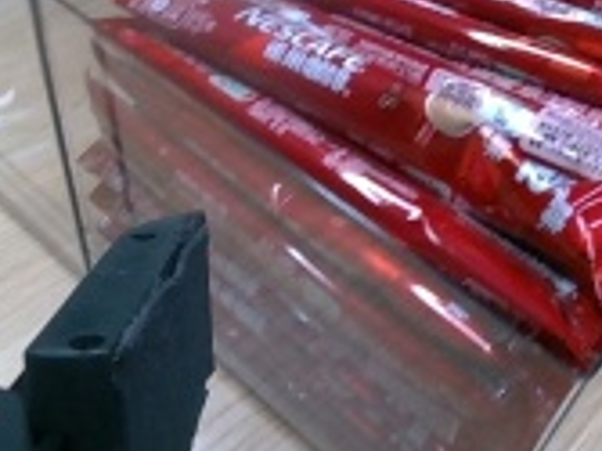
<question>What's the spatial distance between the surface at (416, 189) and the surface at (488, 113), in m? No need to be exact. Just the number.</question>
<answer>0.04</answer>
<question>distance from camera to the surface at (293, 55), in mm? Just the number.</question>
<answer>180</answer>
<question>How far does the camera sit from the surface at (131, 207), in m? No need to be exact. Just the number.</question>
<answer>0.24</answer>
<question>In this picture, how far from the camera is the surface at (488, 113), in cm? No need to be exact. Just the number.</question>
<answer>19</answer>
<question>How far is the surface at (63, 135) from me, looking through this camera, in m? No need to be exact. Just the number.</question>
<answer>0.22</answer>
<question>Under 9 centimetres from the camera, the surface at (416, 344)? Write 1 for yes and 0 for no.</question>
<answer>0</answer>
